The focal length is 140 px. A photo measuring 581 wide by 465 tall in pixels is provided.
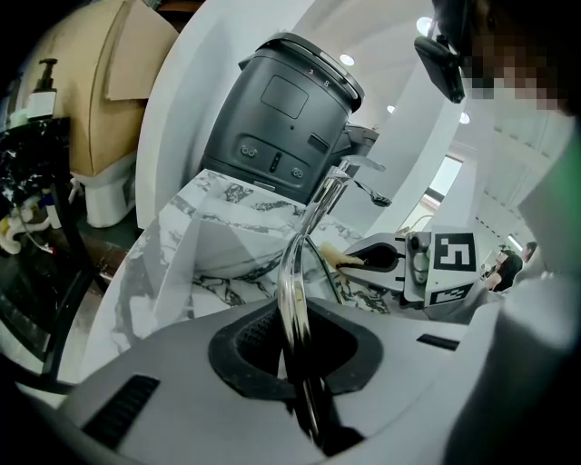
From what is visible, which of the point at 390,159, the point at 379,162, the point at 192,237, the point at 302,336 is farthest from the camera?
the point at 379,162

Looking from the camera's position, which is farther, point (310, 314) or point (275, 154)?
point (275, 154)

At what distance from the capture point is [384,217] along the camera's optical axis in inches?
18.76

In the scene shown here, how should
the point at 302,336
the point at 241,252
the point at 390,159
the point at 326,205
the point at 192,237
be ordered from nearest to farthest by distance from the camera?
1. the point at 302,336
2. the point at 192,237
3. the point at 241,252
4. the point at 326,205
5. the point at 390,159

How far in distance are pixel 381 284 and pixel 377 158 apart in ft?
1.984

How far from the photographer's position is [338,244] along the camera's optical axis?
35.1 cm

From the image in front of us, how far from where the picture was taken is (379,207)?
472 mm

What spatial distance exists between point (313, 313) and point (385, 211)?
532 millimetres

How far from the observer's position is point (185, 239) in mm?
102

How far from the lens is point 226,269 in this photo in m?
0.248

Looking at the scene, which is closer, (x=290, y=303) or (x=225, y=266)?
(x=290, y=303)

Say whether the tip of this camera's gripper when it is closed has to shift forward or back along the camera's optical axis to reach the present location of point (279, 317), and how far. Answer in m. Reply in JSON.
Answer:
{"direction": "back", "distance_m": 0.023}

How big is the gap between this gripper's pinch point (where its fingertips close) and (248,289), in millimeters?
197

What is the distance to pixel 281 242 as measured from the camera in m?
0.245

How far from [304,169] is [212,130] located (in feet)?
1.443

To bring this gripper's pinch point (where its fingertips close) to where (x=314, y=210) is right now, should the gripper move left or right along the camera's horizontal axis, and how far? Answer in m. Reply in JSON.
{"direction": "right", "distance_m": 0.042}

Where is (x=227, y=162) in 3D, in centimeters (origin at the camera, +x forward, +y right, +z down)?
(48.7, -24.7, -27.6)

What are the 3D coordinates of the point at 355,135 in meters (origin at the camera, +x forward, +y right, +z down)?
(0.775, 0.454, -0.654)

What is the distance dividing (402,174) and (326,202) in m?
0.413

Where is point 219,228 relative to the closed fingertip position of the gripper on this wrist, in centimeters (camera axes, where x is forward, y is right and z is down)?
(8.3, -11.3, -5.7)

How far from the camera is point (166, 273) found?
0.205 feet

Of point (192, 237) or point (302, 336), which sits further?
point (192, 237)

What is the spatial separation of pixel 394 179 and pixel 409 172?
0.213ft

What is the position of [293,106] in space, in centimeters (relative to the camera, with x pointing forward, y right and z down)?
(42.7, 1.8, -48.7)

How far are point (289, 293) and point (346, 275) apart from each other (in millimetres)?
137

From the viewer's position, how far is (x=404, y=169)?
401mm

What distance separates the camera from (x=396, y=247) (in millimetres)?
177
